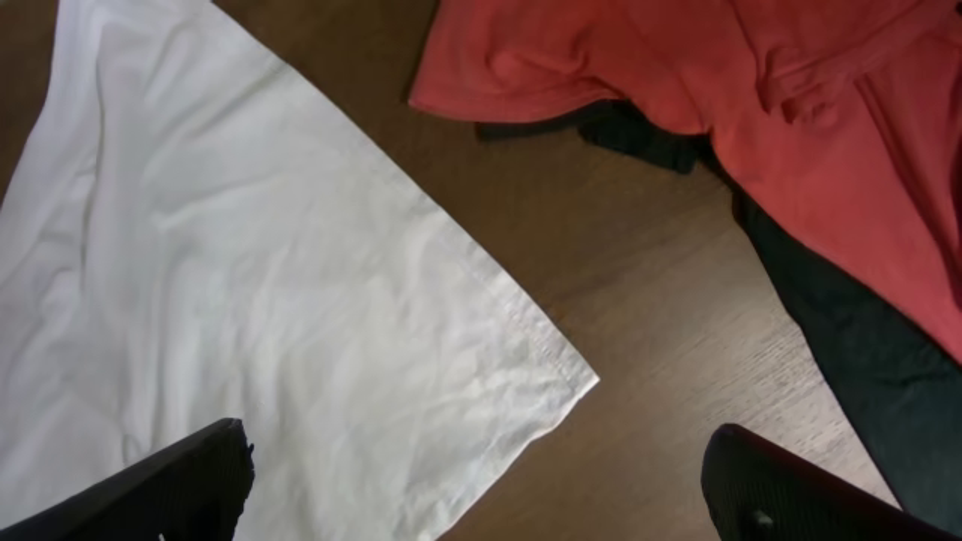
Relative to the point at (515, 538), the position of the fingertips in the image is higher.
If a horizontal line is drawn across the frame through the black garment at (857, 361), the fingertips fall below it.
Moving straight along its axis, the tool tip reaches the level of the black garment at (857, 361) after 8.5 inches.
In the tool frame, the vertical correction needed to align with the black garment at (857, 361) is 5.2 inches down.
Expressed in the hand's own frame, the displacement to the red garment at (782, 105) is 8.2 inches right, 1.4 inches up and 11.0 inches forward.
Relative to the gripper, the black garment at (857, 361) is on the right.
